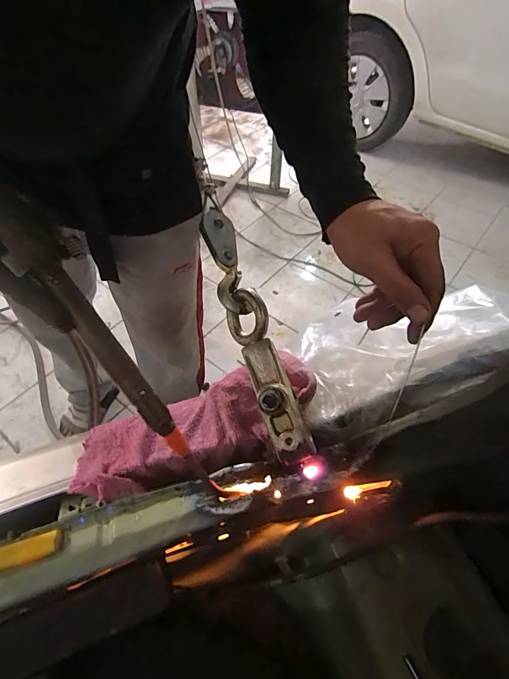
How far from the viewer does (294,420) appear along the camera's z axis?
37.2 cm

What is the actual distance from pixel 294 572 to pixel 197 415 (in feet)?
0.920

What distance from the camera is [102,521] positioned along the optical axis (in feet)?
1.224

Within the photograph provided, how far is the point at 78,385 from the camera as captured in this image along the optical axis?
1.083 m

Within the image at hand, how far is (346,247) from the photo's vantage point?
0.325 meters

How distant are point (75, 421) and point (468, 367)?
3.624ft

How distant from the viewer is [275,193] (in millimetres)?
1981

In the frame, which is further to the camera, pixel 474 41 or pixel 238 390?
pixel 474 41

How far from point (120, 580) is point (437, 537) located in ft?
1.396

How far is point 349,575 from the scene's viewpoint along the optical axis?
50.4 centimetres

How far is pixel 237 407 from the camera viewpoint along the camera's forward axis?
1.527ft

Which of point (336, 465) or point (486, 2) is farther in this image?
point (486, 2)

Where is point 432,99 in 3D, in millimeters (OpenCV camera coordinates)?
(896, -1205, 1849)

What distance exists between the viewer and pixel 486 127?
70.59 inches

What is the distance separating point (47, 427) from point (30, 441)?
6.1cm

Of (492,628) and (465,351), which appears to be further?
(492,628)

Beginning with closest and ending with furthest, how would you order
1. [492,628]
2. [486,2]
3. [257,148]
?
[492,628]
[486,2]
[257,148]

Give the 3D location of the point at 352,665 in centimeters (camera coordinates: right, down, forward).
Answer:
(12.9, 42.8, 48.4)

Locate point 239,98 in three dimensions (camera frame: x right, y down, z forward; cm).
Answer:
(-6.6, -106.8, 163.3)

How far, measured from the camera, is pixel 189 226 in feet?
1.800

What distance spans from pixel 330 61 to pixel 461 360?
0.327 m

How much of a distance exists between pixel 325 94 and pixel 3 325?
5.074 ft

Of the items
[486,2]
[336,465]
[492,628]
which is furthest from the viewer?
[486,2]
